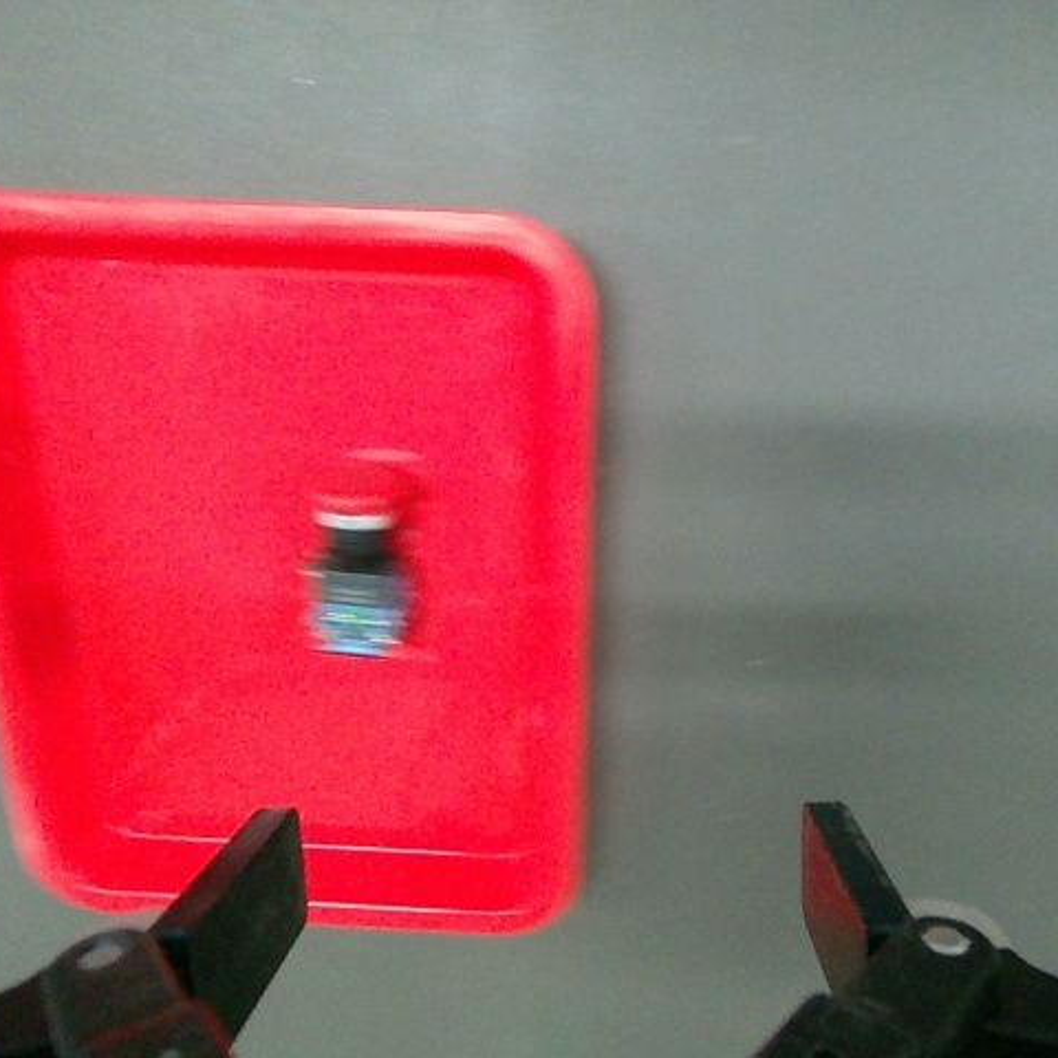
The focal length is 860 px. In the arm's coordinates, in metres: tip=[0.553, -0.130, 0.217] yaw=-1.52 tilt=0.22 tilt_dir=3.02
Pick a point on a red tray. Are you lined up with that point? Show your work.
Red tray: at (150, 373)
Going straight down, the gripper lands at: (604, 527)
Error right in the image ≈ -0.192 m
Error up in the image ≈ 0.073 m
Image right, in the arm's axes = (cos(yaw), sin(yaw)) = (cos(-1.52), sin(-1.52)) = (0.051, -0.999)
Image up, in the arm's axes = (-sin(yaw), cos(yaw)) = (0.999, 0.051)
Move = error right × image right + error up × image up = -0.192 × (0.051, -0.999) + 0.073 × (0.999, 0.051) = (0.063, 0.196) m
New position = tip + move = (0.553, -0.130) + (0.063, 0.196) = (0.616, 0.066) m
Length of the move = √(0.063² + 0.196²) = 0.206 m
Lined up (within 0.02 m)? 0.206 ≥ 0.02, so no
